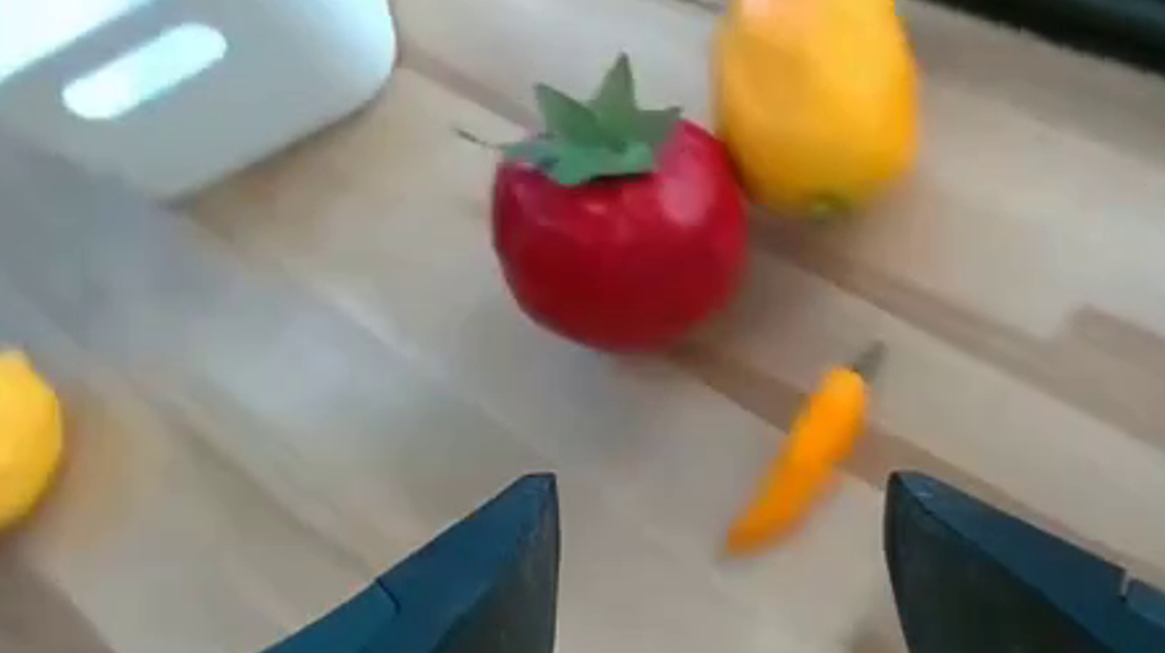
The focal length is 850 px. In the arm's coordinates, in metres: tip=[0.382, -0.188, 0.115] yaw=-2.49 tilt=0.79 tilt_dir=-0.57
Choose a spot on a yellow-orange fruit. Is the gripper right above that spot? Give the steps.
Yellow-orange fruit: pixel (814, 69)
Spot straight below the gripper: (852, 603)
Error right in the picture: about 0.006 m (measured in the arm's xy plane; from this camera angle, the point appears left of the landing spot)
Error up in the picture: about 0.121 m
Picture right, in the arm's axes = (cos(yaw), sin(yaw)) = (cos(-2.49), sin(-2.49)) = (-0.795, -0.606)
Picture up, in the arm's axes = (-sin(yaw), cos(yaw)) = (0.606, -0.795)
Move = error right * picture right + error up * picture up = 0.006 * (-0.795, -0.606) + 0.121 * (0.606, -0.795) = (0.069, -0.100) m
Target = tip + move = (0.382, -0.188) + (0.069, -0.100) = (0.451, -0.288) m
Length of the move = sqrt(0.069^2 + (-0.100)^2) = 0.121 m
Lined up (within 0.02 m)? 0.121 >= 0.02, so no
